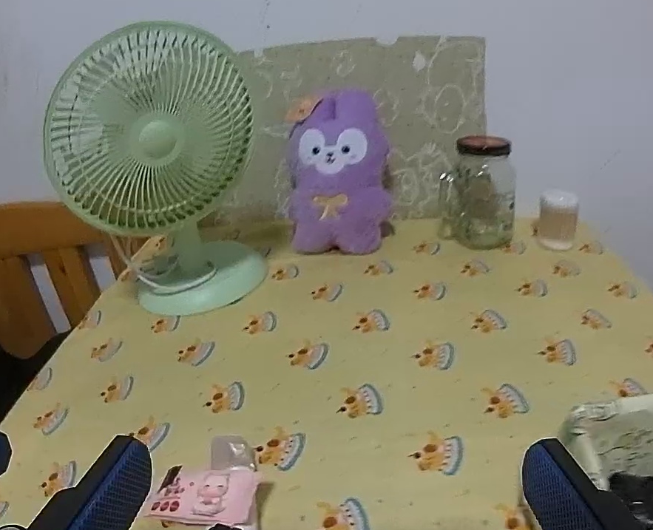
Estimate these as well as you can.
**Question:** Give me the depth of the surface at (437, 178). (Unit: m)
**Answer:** 0.660 m

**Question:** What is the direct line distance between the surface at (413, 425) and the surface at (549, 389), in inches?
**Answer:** 4.7 in

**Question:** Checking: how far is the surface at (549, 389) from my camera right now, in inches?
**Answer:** 13.1 in

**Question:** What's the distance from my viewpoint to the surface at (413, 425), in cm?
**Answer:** 32.3 cm

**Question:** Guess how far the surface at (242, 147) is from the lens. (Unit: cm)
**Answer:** 45.3 cm

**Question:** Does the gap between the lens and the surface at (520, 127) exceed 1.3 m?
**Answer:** no

